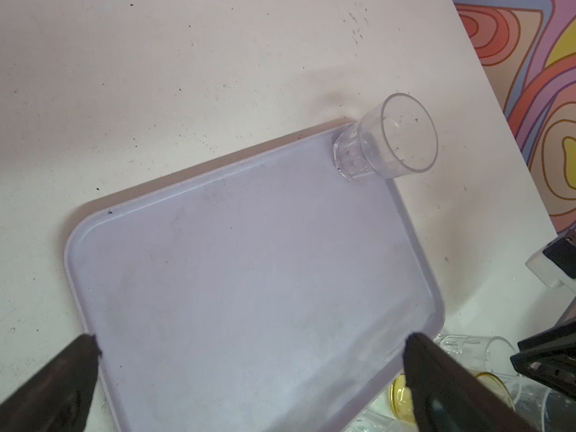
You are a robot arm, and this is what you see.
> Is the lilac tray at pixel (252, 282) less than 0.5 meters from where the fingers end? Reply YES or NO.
YES
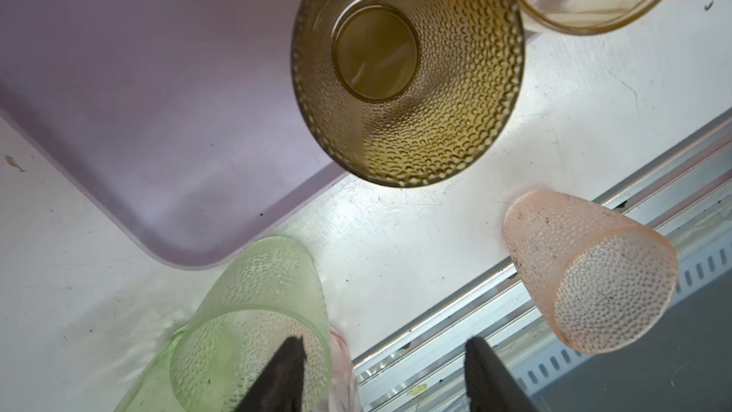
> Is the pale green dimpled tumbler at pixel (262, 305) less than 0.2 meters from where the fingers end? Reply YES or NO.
YES
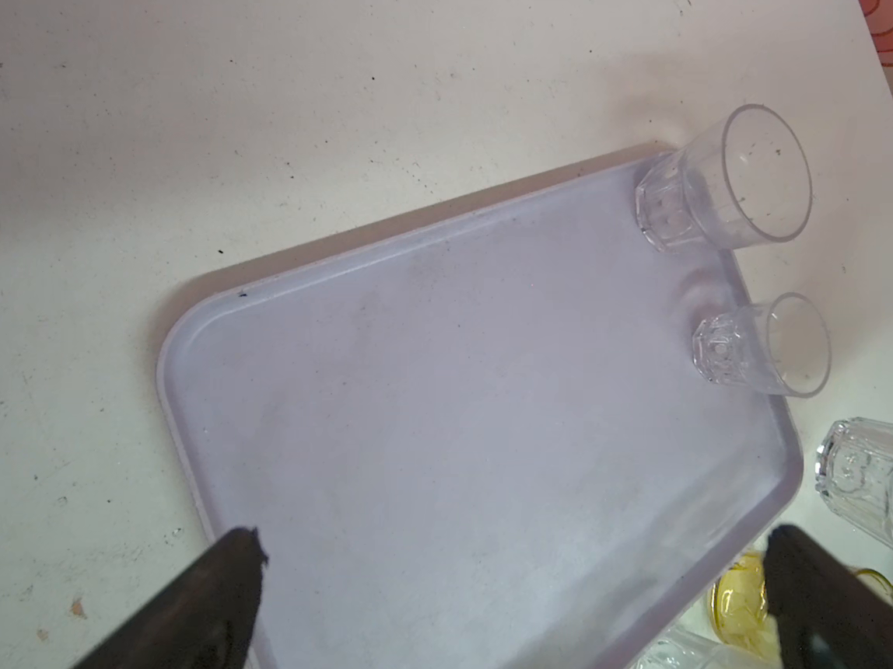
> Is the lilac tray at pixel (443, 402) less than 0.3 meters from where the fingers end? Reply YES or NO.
YES
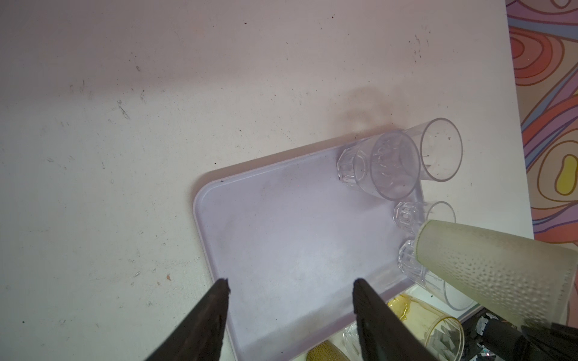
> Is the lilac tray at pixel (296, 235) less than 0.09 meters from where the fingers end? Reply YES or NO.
NO
